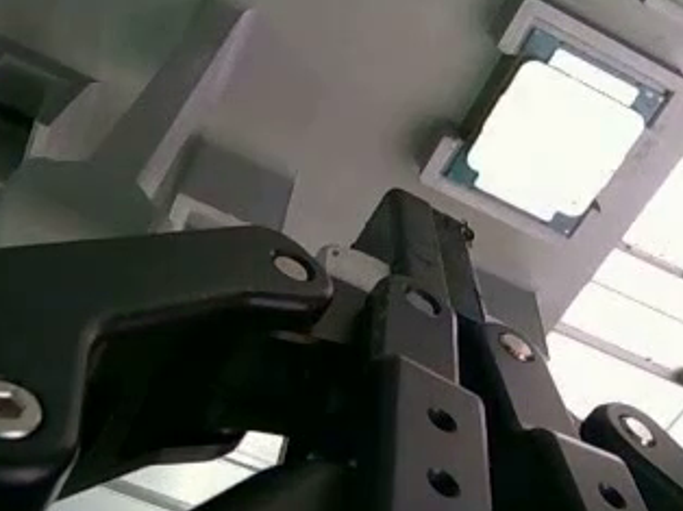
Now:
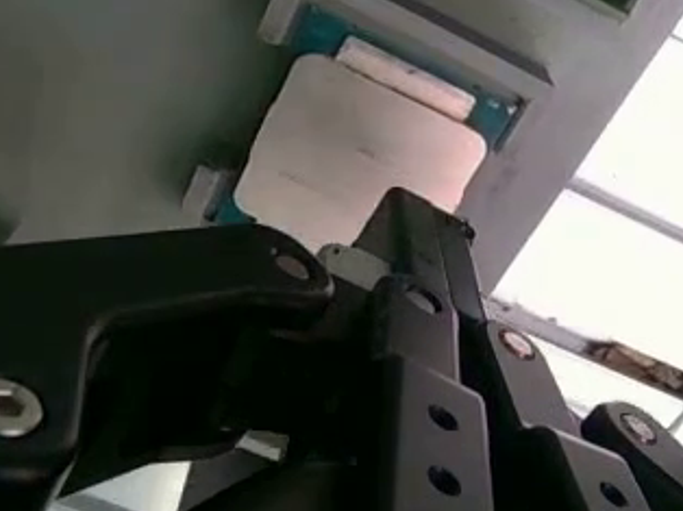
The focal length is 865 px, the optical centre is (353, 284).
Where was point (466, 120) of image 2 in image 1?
[631, 106]
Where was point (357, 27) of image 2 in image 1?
[565, 42]
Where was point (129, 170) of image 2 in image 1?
[381, 141]
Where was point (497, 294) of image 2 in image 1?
[629, 233]
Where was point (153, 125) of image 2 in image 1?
[403, 109]
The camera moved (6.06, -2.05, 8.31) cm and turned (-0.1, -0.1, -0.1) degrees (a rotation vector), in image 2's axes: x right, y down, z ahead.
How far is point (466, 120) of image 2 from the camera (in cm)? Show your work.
In image 1: (631, 106)
Lens distortion: small
Corrected for the turn = (631, 106) rotated by (0.1, 0.1, 0.1) degrees = (633, 105)
Parallax in x = 633 - 466 = 167 px
Pixels from centre = 633 - 353 = 280 px
Depth = (focal length * move right - pixels from centre * move ahead) / parallax = (865 * 6.06 - 280 * 8.31) / 167 = (5241.9 - 2326.8) / 167 = 2915.1 / 167 = 17.5 cm
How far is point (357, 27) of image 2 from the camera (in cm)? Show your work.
In image 1: (565, 42)
Lens distortion: small
Corrected for the turn = (565, 42) rotated by (0.1, 0.1, 0.1) degrees = (567, 41)
Parallax in x = 567 - 357 = 210 px
Pixels from centre = 567 - 353 = 214 px
Depth = (focal length * move right - pixels from centre * move ahead) / parallax = (865 * 6.06 - 214 * 8.31) / 210 = (5241.9 - 1778.34) / 210 = 3463.56 / 210 = 16.5 cm
